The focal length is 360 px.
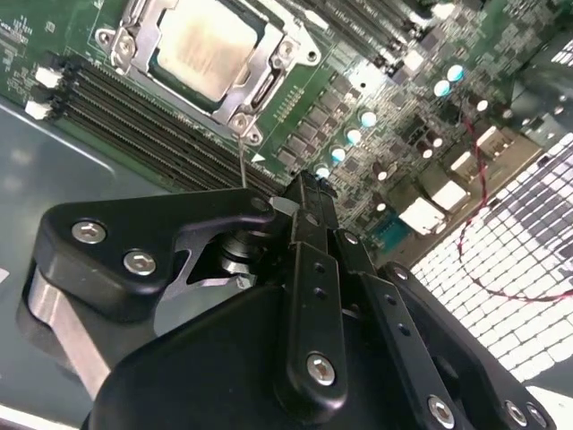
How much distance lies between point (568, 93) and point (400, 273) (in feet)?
0.43

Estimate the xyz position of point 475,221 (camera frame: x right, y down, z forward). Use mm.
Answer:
(103, 4, 190)

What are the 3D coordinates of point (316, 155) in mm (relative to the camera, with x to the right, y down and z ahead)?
(19, -35, 216)

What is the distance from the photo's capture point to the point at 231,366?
0.06 metres

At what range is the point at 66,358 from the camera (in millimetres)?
75

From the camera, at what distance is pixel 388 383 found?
0.07 metres

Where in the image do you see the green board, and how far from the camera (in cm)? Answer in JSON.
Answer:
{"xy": [322, 99], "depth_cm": 19.2}

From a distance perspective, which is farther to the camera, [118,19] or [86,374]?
[118,19]

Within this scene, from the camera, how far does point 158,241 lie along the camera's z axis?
3.04 inches

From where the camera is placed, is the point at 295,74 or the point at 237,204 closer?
the point at 237,204

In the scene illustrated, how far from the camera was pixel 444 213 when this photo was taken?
0.20 metres

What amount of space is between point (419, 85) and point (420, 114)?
16 mm

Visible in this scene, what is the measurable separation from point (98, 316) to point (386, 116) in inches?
7.14

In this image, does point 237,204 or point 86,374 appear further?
point 237,204

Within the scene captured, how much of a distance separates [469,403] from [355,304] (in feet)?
0.11

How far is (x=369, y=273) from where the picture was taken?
106 millimetres

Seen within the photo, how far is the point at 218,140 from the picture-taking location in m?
0.21

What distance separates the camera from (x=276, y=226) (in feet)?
0.38

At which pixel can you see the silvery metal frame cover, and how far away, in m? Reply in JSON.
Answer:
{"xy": [133, 44], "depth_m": 0.180}

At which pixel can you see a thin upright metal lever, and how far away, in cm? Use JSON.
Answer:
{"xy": [243, 166], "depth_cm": 21.7}

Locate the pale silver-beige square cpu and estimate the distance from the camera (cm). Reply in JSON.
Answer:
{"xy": [208, 42], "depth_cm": 17.7}
